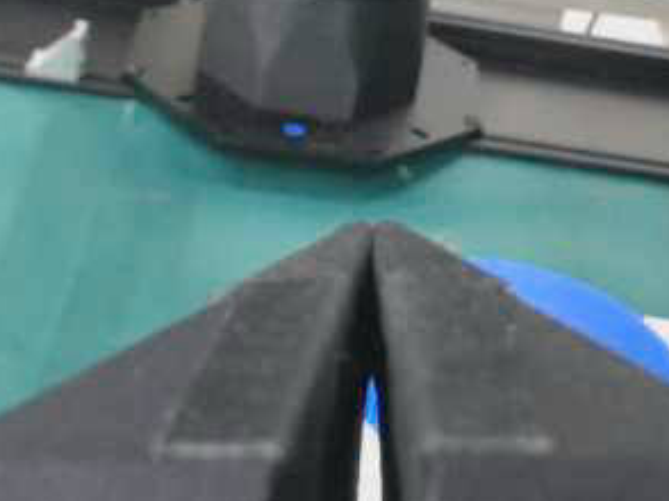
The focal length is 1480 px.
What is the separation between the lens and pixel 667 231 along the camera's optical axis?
2.319ft

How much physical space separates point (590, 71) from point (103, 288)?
359mm

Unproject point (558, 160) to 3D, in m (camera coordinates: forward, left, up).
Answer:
(0.754, -0.115, 0.046)

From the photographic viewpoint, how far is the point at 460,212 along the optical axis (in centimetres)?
71.1

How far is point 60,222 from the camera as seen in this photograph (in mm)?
648

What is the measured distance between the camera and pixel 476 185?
2.405 ft

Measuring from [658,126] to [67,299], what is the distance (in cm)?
35.5

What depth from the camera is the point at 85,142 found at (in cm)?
70.8

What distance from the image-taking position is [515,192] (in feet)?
2.391

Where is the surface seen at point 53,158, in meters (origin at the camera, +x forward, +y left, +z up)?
(0.694, 0.131, 0.043)

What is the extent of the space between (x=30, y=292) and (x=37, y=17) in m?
0.274

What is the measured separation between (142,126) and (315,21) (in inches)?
4.32

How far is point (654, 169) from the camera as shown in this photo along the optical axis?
0.747 meters

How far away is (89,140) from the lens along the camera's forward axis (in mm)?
710

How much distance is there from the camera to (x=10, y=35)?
80.6 cm

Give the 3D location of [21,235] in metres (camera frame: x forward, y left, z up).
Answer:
(0.637, 0.134, 0.006)

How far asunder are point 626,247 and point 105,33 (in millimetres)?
312
